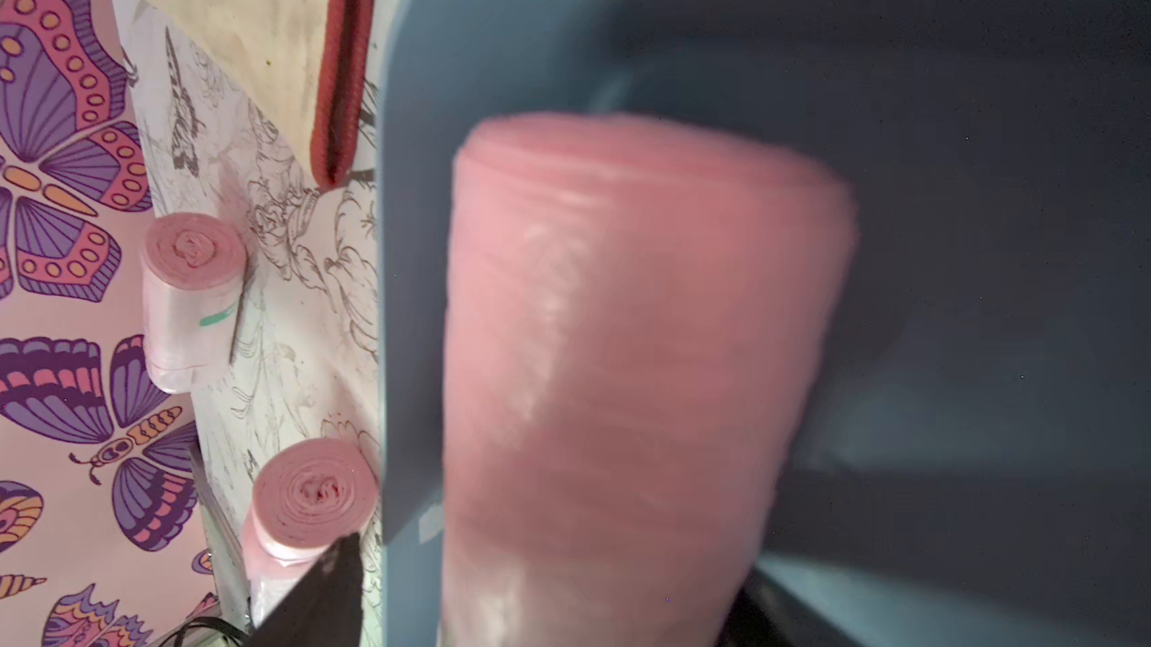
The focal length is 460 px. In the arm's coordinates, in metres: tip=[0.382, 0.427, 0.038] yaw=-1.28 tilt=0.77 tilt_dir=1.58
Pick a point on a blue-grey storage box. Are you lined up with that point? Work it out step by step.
Blue-grey storage box: pixel (1000, 187)
Spot straight below the gripper: (583, 505)
Gap right in the picture ≈ 0.057 m
Gap up in the picture ≈ 0.073 m
Picture right, in the arm's axes = (cos(yaw), sin(yaw)) = (cos(-1.28), sin(-1.28)) = (0.287, -0.958)
Picture up, in the arm's axes = (-sin(yaw), cos(yaw)) = (0.958, 0.287)
Move = gap right * picture right + gap up * picture up = 0.057 * (0.287, -0.958) + 0.073 * (0.958, 0.287) = (0.086, -0.034) m
Goal = tip + move = (0.382, 0.427) + (0.086, -0.034) = (0.468, 0.393) m
Length of the move = sqrt(0.086^2 + (-0.034)^2) = 0.092 m
Lined up (within 0.02 m)? 0.092 >= 0.02, so no
